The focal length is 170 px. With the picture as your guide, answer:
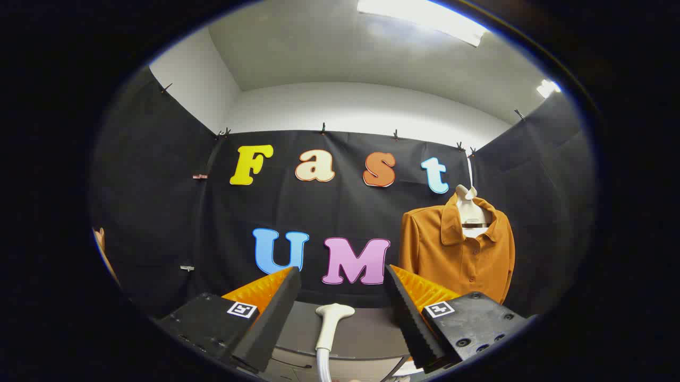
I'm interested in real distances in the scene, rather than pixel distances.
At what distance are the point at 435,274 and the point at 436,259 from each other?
0.150 ft

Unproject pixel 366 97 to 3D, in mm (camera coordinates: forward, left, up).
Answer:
(1296, -204, 1029)

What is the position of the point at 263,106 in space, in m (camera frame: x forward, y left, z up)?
(1.224, 0.718, 0.930)

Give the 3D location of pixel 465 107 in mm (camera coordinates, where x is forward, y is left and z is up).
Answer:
(1385, -1417, 1209)

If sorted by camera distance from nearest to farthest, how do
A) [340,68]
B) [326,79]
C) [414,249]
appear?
[414,249]
[340,68]
[326,79]

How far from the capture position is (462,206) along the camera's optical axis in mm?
431

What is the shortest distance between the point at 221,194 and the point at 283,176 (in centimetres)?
44.1

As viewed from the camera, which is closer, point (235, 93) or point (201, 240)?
point (201, 240)

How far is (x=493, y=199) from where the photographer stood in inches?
32.85

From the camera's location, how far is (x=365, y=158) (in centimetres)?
106.4

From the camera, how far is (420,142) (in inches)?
44.77

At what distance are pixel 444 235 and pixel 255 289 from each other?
1.436ft

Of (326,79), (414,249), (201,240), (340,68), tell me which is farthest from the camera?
(326,79)

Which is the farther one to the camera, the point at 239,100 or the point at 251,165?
the point at 239,100

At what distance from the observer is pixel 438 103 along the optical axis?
1.353m

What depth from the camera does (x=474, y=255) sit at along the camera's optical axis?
0.356 metres

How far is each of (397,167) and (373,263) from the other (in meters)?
0.675

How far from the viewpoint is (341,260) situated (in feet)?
2.849

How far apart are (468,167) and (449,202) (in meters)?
1.007

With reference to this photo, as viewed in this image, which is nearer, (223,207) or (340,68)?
(223,207)

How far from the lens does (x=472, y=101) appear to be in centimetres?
129.5

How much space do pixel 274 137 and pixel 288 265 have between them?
36.84 inches

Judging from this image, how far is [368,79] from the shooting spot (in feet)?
4.384
